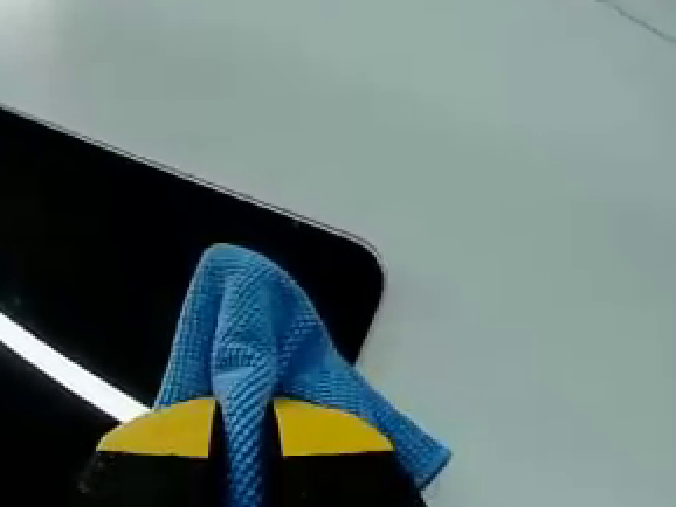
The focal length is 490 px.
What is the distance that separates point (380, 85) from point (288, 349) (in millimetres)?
172

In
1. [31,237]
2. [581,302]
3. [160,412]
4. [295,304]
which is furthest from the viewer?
[581,302]

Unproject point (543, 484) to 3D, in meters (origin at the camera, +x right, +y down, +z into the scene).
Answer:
(0.069, 0.074, 0.137)

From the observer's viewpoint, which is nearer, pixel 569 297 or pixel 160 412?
pixel 160 412

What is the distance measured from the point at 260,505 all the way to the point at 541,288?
13.8 cm

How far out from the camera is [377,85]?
249 mm

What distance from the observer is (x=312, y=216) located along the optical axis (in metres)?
0.186

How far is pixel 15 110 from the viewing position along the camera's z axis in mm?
193

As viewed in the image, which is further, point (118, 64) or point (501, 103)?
point (501, 103)

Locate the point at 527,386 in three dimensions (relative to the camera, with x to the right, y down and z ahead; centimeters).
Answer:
(6.6, 4.6, 15.7)

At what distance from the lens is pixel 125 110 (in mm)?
207

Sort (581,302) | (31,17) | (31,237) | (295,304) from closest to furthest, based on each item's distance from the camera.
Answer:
(295,304)
(31,237)
(581,302)
(31,17)

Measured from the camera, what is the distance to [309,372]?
0.124 meters

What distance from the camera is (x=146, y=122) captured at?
0.668 ft

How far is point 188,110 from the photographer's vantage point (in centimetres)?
21.4

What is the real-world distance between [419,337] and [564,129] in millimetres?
167

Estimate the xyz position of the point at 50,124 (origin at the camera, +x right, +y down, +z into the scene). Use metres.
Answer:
(-0.129, -0.057, 0.190)

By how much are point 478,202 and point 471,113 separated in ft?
0.215

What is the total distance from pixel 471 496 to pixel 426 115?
0.578ft

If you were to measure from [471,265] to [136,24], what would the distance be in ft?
0.774

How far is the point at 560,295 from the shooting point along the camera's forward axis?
183mm

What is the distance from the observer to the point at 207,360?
0.119 metres
